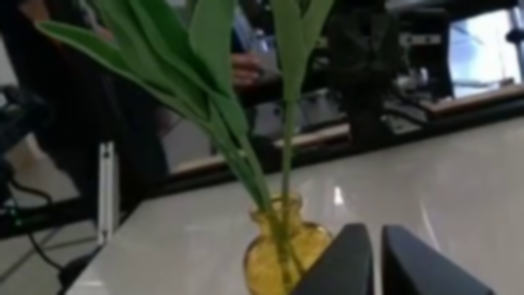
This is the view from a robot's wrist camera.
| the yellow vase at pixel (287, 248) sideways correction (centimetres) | 3.5 left |
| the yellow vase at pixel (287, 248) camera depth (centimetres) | 32.3 |
